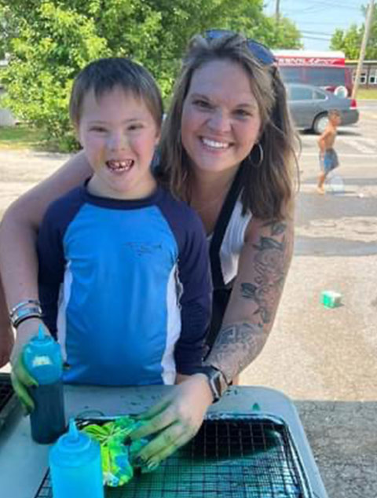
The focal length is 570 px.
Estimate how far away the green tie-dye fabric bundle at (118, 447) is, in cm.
105.3
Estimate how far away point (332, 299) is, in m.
4.21
